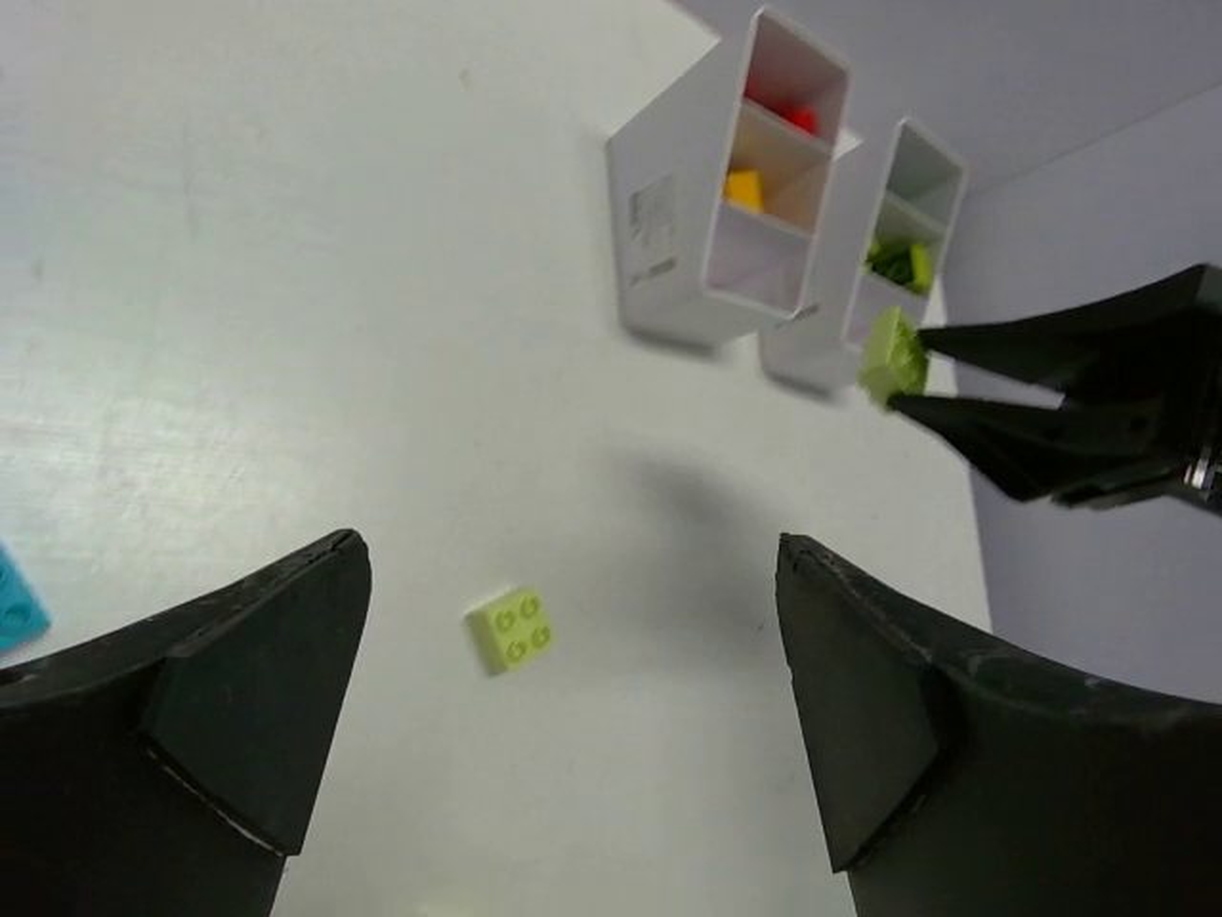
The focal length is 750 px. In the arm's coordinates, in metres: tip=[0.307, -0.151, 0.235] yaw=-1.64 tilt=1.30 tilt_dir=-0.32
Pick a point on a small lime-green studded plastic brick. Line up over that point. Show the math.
Small lime-green studded plastic brick: at (510, 629)
Spot straight below the gripper: (236, 634)
Gap right in the image ~ 0.121 m
Gap up in the image ~ 0.008 m
Image right, in the arm's axes = (cos(yaw), sin(yaw)) = (cos(-1.64), sin(-1.64)) = (-0.069, -0.998)
Image up, in the arm's axes = (-sin(yaw), cos(yaw)) = (0.998, -0.069)
Move = gap right * image right + gap up * image up = 0.121 * (-0.069, -0.998) + 0.008 * (0.998, -0.069) = (0.000, -0.121) m
Goal = tip + move = (0.307, -0.151) + (0.000, -0.121) = (0.307, -0.272) m
Distance to move = sqrt(0.000**2 + (-0.121)**2) = 0.121 m
Lined up already (within 0.02 m)? 0.121 >= 0.02, so no
